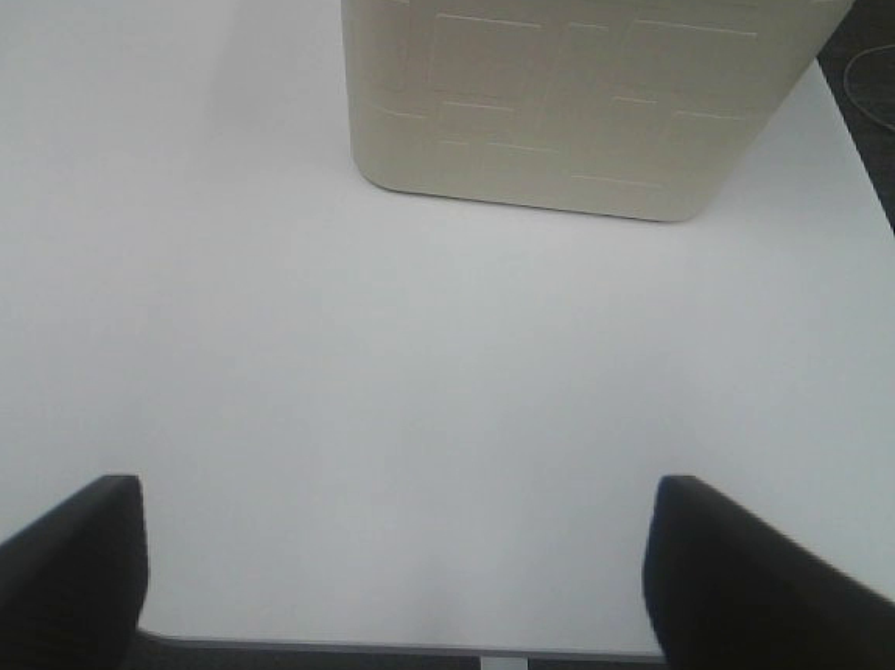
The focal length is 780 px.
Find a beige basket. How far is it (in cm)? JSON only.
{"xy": [584, 92], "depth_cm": 38.1}
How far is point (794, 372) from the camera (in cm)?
40.7
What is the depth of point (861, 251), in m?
0.459
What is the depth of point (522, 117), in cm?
40.1
